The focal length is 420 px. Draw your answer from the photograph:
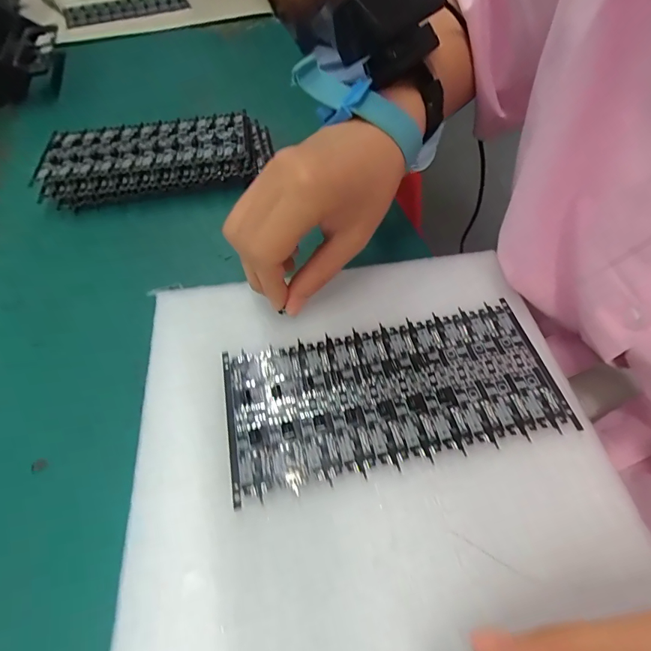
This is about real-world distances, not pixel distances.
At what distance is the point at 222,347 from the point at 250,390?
0.034 metres

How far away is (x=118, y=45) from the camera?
53.2 centimetres

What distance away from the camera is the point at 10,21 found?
487mm

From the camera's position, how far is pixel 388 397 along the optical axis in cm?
21.4

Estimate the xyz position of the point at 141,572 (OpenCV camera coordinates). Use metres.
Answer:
(-0.075, 0.100, 0.172)

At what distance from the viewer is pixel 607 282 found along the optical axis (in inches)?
7.96

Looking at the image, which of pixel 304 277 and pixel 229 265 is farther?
pixel 229 265

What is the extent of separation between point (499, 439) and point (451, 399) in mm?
28

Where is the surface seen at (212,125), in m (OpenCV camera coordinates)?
(-0.094, -0.166, 0.352)

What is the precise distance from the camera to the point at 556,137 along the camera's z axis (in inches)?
7.86

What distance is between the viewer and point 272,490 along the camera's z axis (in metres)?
0.190

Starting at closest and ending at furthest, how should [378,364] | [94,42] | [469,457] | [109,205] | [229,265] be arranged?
[469,457] < [378,364] < [229,265] < [109,205] < [94,42]

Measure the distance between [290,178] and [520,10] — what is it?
0.597 ft

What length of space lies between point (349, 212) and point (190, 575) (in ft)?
0.589

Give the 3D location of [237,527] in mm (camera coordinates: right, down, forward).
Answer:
(-38, 87, 182)

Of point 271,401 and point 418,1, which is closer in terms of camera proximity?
point 271,401

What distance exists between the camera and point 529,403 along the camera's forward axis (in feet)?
0.684

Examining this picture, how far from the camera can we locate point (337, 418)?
0.681 ft

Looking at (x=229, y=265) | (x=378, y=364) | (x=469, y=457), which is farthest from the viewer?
(x=229, y=265)

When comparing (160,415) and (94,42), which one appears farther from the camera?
(94,42)

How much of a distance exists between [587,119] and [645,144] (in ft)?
0.085

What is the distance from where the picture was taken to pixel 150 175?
0.323 metres

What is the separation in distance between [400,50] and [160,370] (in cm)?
22.1
